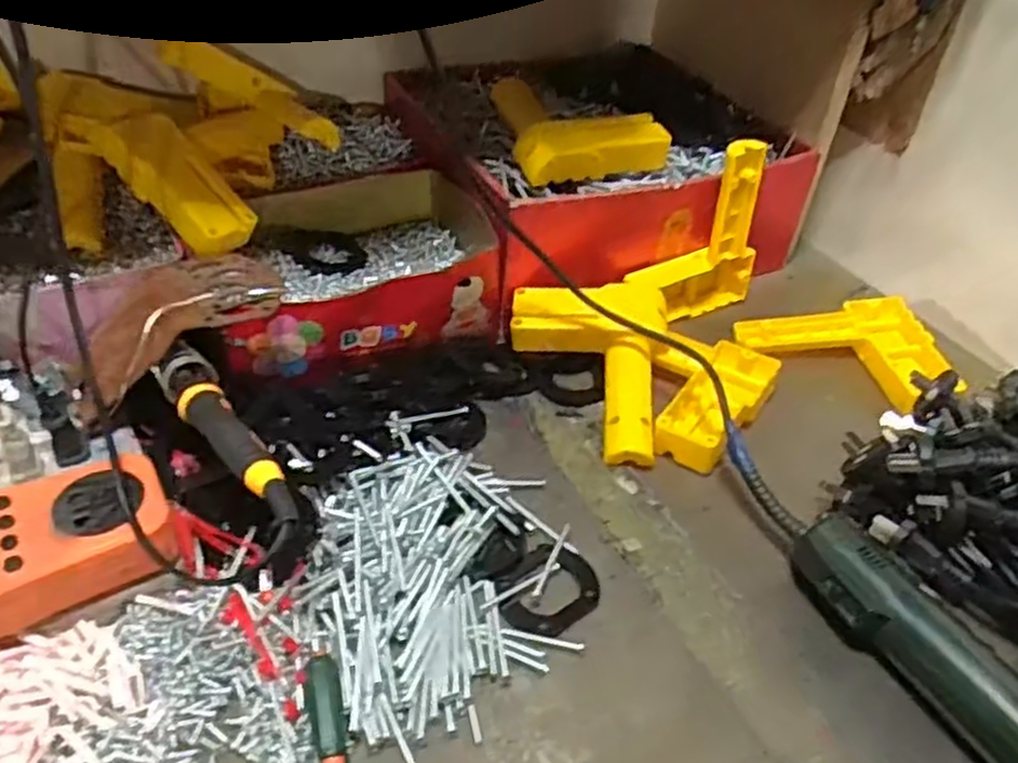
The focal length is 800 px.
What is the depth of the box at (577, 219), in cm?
72.3
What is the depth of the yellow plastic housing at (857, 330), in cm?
62.7
